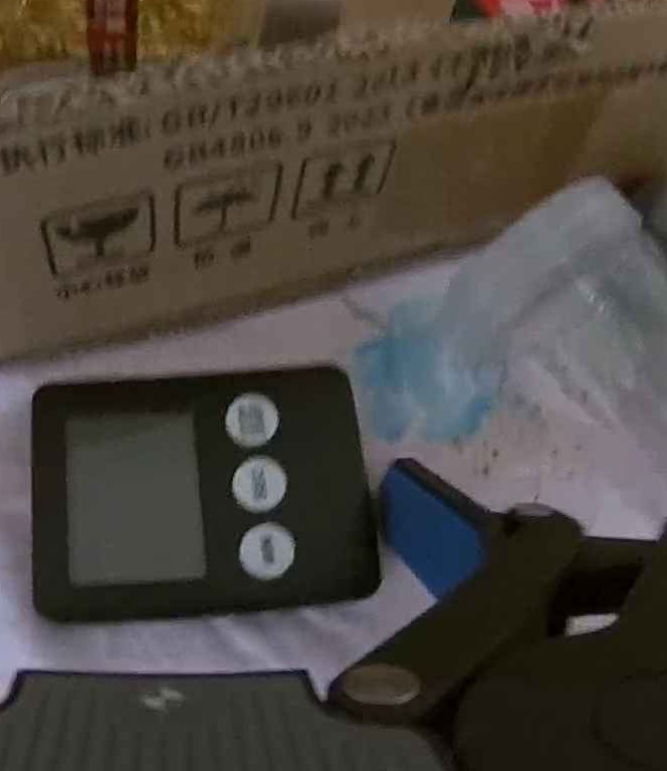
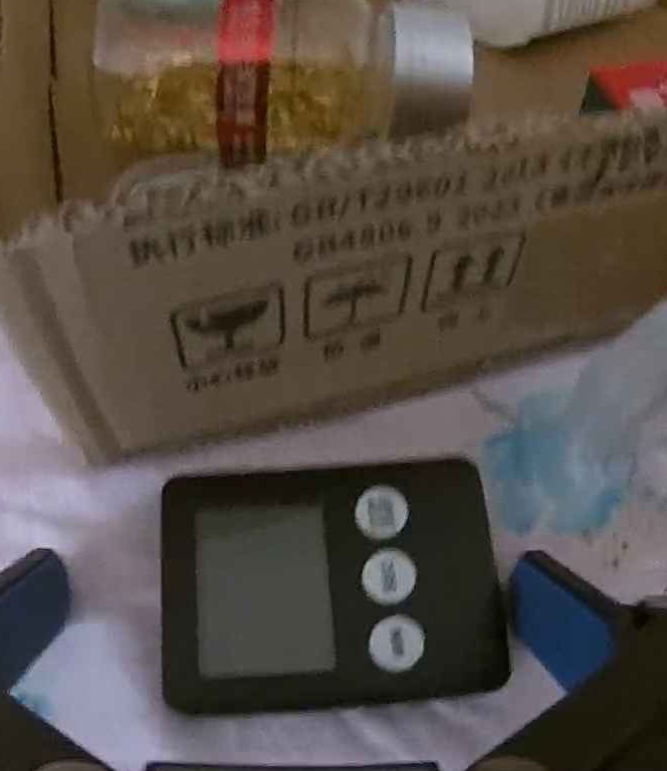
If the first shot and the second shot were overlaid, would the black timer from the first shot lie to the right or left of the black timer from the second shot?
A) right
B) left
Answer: B
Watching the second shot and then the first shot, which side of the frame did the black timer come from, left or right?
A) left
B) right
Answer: B
